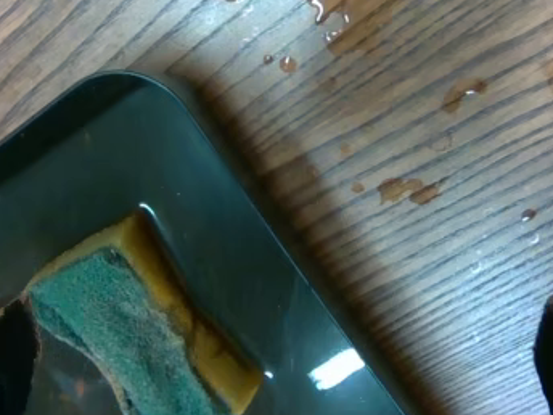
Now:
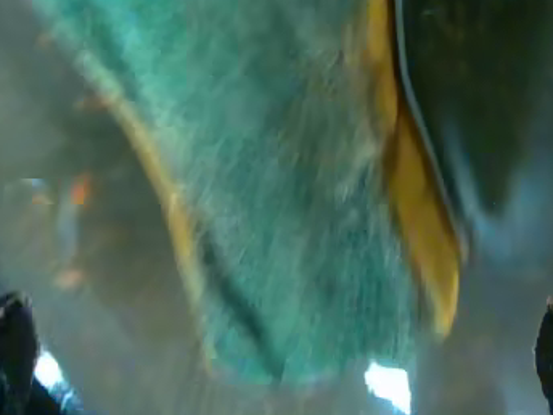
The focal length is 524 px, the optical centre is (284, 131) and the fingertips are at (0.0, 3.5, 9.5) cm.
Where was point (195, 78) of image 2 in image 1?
[95, 335]
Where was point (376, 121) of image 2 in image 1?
[176, 328]
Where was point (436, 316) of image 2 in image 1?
[232, 411]
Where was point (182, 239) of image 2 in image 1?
[117, 400]
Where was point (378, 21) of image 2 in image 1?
[162, 292]
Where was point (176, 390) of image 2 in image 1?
out of view
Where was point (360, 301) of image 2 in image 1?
[195, 412]
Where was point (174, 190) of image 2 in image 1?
[108, 378]
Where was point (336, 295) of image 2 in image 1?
[181, 411]
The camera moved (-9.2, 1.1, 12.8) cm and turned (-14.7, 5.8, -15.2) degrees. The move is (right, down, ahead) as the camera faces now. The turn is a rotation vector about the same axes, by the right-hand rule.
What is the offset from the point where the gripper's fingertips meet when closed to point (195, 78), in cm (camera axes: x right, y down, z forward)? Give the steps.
In image 1: (95, 335)
Lens distortion: small
Without the rotation = (95, 335) rotated by (14.7, -5.8, 15.2) degrees = (15, 137)
Shift in x = 15 - 195 = -180 px
Pixels from centre = 15 - 284 = -269 px
Depth = (focal length * move right - pixels from centre * move ahead) / shift = (524 * (-9.2) - (-269) * 12.8) / (-180) = (-4820.8 - (-3443.2)) / (-180) = -1377.6 / (-180) = 7.7 cm
Right of the camera = (x - centre x) * depth / focal length = (195 - 284) * 7.7 / 524 = -1.3 cm
Down from the camera = (y - centre y) * depth / focal length = (78 - 131) * 7.7 / 524 = -0.8 cm
Offset = (right, down, depth) - fingertips = (-1.3, -0.8, 7.7) - (0.0, 3.5, 9.5) = (-1.3, -4.3, -1.8) cm
Between the fingers? no
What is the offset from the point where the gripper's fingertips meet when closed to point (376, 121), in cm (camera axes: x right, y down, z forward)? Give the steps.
In image 1: (176, 328)
Lens distortion: small
Without the rotation = (176, 328) rotated by (14.7, -5.8, 15.2) degrees = (97, 150)
Shift in x = 97 - 376 = -279 px
Pixels from centre = 97 - 284 = -187 px
Depth = (focal length * move right - pixels from centre * move ahead) / shift = (524 * (-9.2) - (-187) * 12.8) / (-279) = (-4820.8 - (-2393.6)) / (-279) = -2427.2 / (-279) = 8.7 cm
Right of the camera = (x - centre x) * depth / focal length = (376 - 284) * 8.7 / 524 = 1.5 cm
Down from the camera = (y - centre y) * depth / focal length = (121 - 131) * 8.7 / 524 = -0.2 cm
Offset = (right, down, depth) - fingertips = (1.5, -0.2, 8.7) - (0.0, 3.5, 9.5) = (1.5, -3.7, -0.8) cm
Between the fingers? no
